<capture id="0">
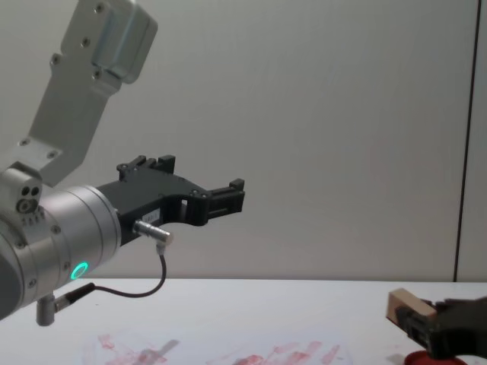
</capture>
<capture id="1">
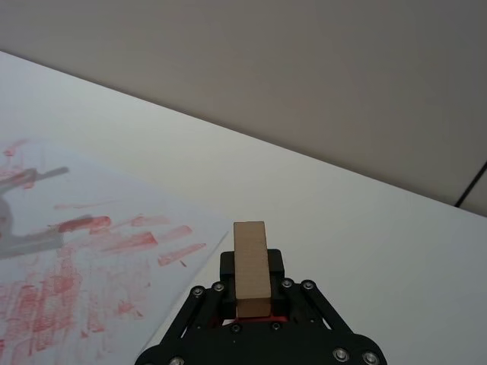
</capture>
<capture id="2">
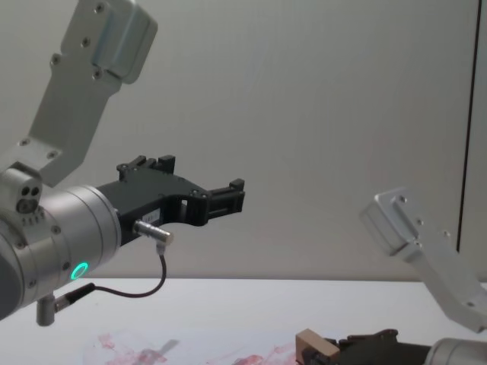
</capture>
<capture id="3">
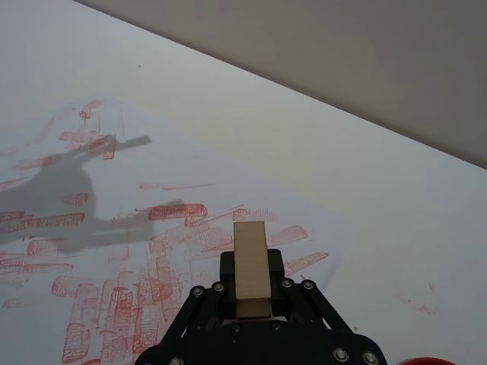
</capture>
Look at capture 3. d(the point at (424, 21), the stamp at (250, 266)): 0.261 m
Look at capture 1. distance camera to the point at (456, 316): 0.237 m
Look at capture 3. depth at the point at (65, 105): 0.305 m
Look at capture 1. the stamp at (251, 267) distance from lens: 0.149 m
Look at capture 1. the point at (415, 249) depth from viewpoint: 0.283 m
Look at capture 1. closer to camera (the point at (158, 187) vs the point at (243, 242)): The point at (243, 242)
